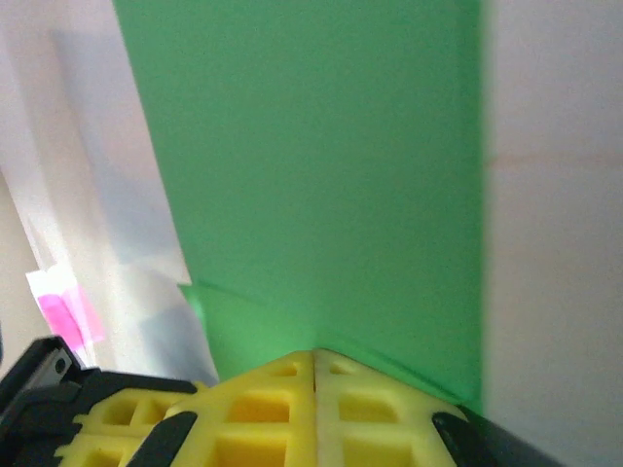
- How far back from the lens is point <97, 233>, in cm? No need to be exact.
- approx. 23 cm
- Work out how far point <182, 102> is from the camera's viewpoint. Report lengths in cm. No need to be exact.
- approx. 11 cm
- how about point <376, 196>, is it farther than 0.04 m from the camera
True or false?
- true
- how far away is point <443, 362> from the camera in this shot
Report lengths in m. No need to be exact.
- approx. 0.07 m
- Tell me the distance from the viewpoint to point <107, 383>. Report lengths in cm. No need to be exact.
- approx. 14 cm
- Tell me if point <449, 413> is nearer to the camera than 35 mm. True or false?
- false
